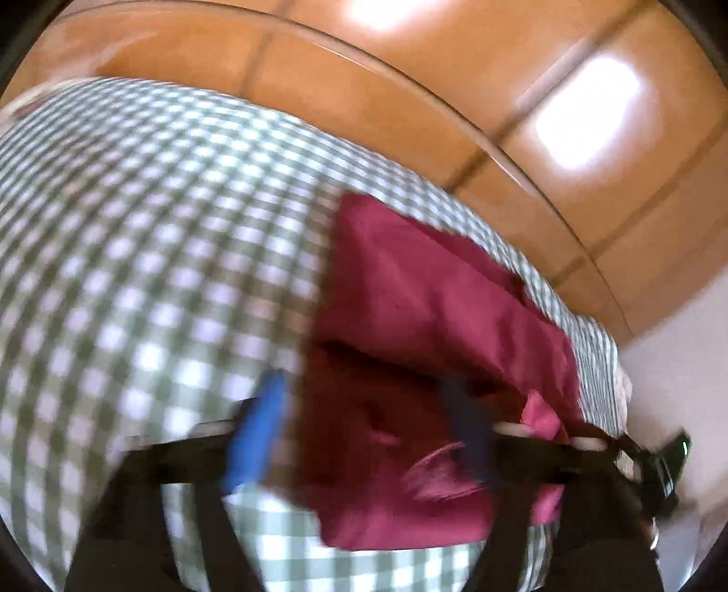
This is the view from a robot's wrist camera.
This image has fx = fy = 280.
So how far away from us is the surface at (436, 288) in this picture (mm)? Roughly is fine. 249 millimetres.
Need depth of the surface at (196, 104) from the camera. Answer in mm. Roughly is fine. 248 millimetres.
Measure the surface at (176, 335) to the surface at (436, 288), straight line. Answer in mm. Roughly is fine. 211 millimetres.
what depth is the surface at (322, 146) at
Answer in mm. Roughly is fine. 334 millimetres.
What is the Euclidean distance between the surface at (397, 162) and the surface at (345, 99) (mm)? Roughly is fine. 144 millimetres.
the depth at the surface at (397, 162) (mm)? Roughly is fine. 436 millimetres.
Give the depth of the surface at (559, 104) relative to the camera. Answer in mm. Roughly is fine. 293 millimetres.
How far from the camera would you say the surface at (345, 99) is (mm)? Roughly is fine. 348 millimetres.
